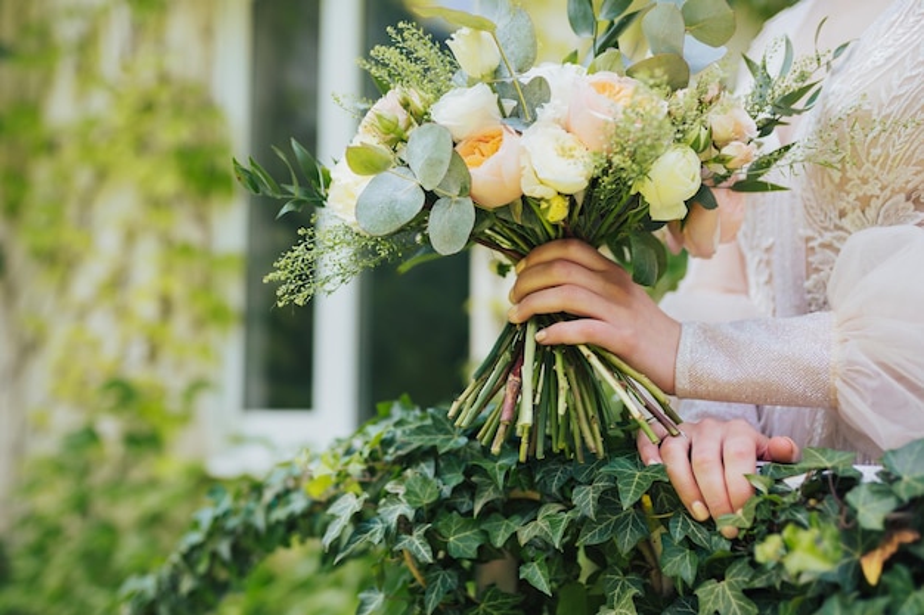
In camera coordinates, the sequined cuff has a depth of 99 centimetres.
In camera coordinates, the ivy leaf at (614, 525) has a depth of 93 centimetres.
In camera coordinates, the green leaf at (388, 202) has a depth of 92 centimetres.
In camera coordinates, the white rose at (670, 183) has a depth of 90 centimetres.
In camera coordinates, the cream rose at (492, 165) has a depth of 91 centimetres.
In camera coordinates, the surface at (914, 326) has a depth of 93 centimetres.
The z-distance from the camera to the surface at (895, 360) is 94 centimetres.
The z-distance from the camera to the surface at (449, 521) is 99 centimetres.
